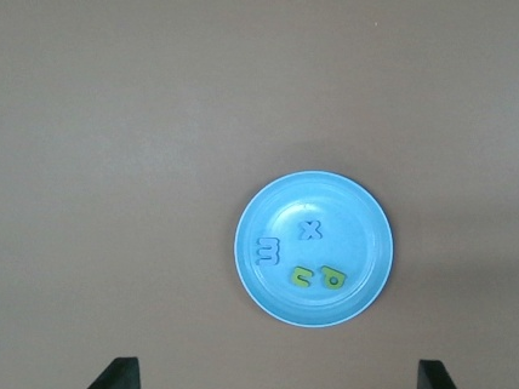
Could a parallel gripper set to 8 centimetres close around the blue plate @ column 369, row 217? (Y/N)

N

